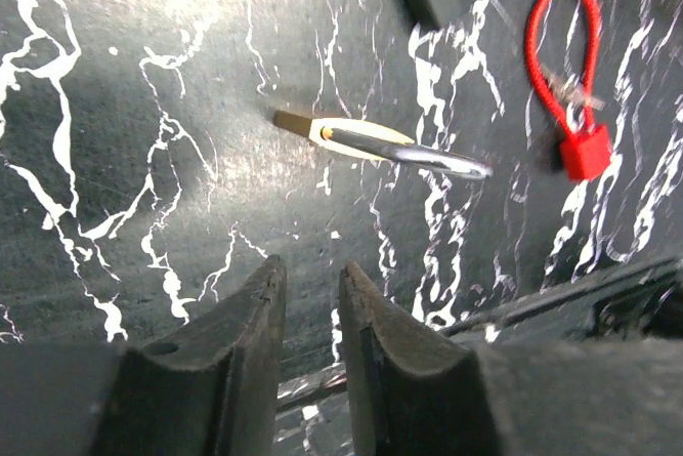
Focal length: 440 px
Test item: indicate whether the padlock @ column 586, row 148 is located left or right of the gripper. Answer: right
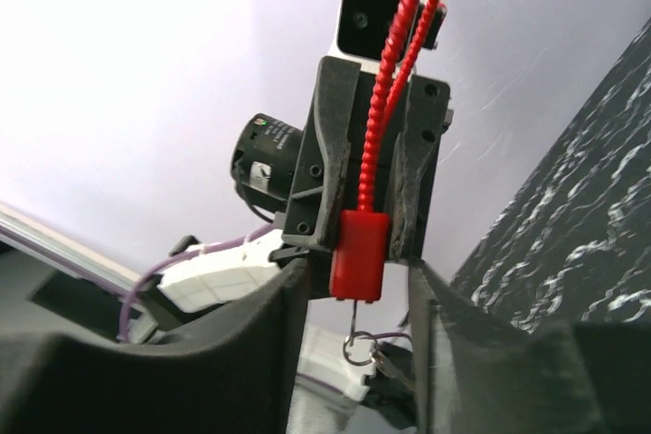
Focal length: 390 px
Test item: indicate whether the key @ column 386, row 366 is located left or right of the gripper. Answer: right
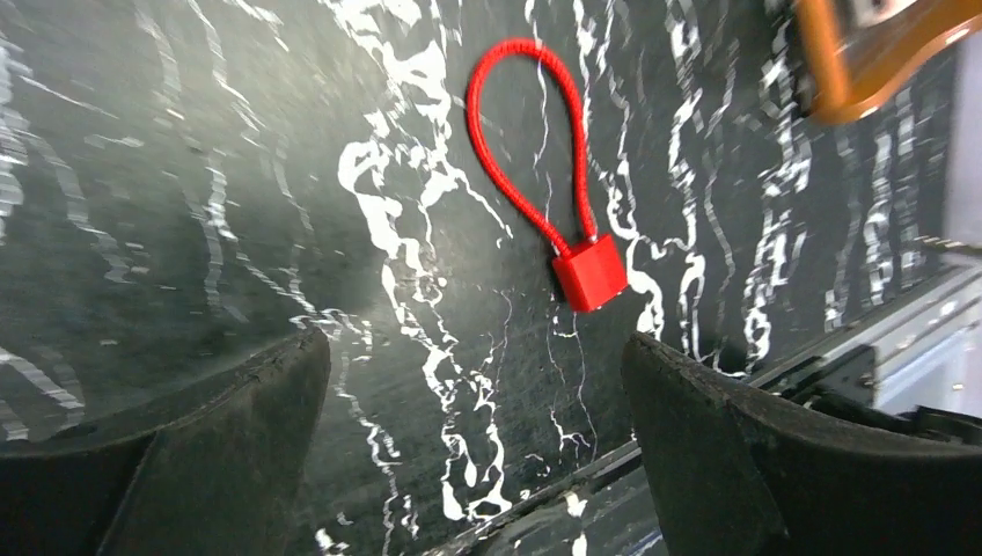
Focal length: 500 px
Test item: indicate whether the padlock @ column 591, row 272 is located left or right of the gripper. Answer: right
